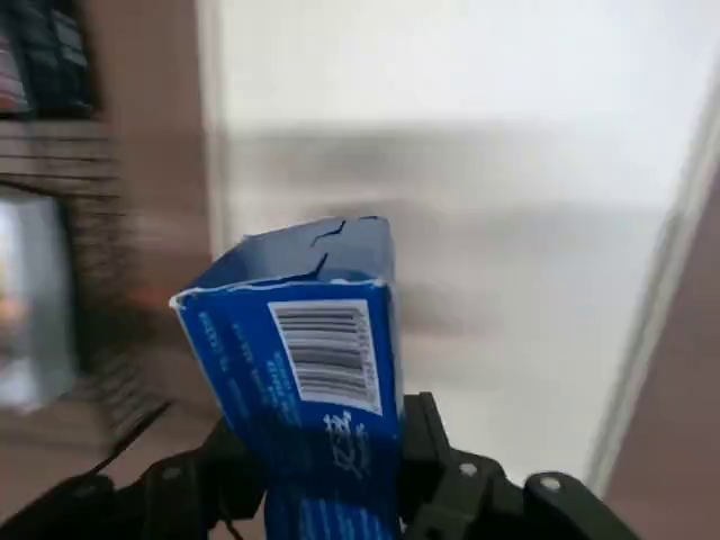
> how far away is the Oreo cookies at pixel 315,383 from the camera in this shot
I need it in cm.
About 10 centimetres
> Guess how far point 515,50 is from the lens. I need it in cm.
About 22 centimetres
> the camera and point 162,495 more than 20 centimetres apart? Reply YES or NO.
NO
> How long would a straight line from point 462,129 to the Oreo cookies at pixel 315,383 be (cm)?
About 19 centimetres
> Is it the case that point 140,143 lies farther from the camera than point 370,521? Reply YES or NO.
YES
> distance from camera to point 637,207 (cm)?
About 23 centimetres
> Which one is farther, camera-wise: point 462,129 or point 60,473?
Point 60,473
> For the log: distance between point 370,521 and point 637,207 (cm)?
About 21 centimetres
